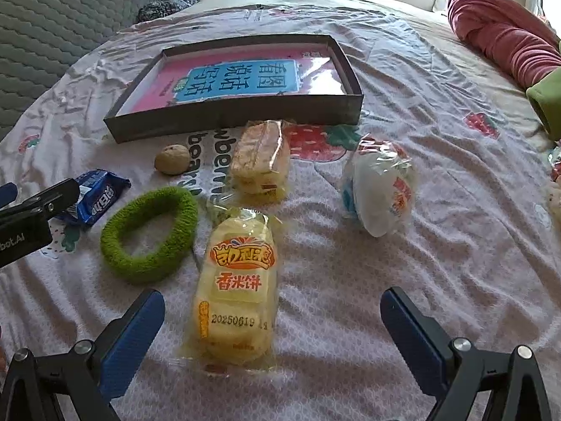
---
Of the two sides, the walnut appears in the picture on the left.
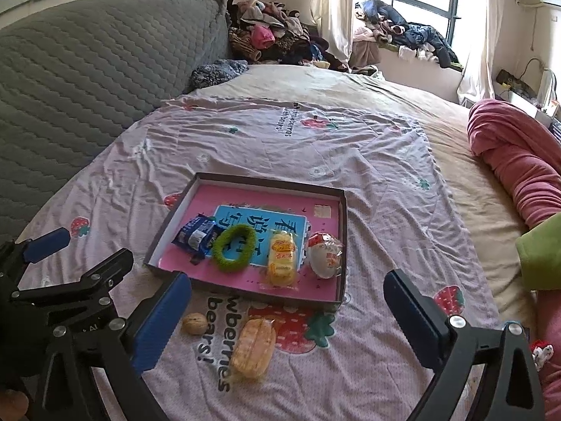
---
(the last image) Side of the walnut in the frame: left.
